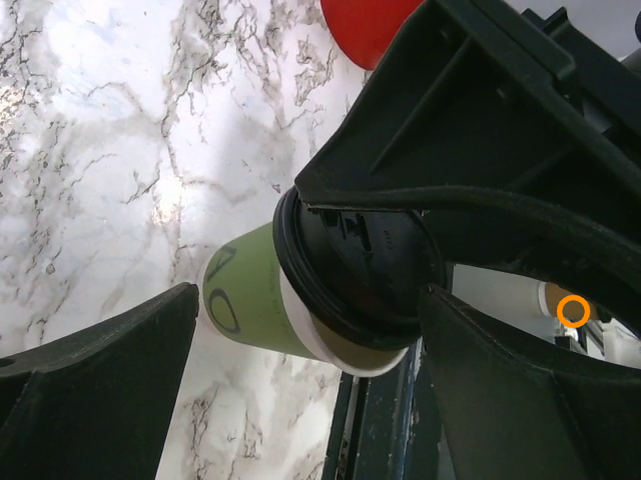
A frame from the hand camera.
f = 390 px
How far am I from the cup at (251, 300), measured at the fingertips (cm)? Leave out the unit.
4
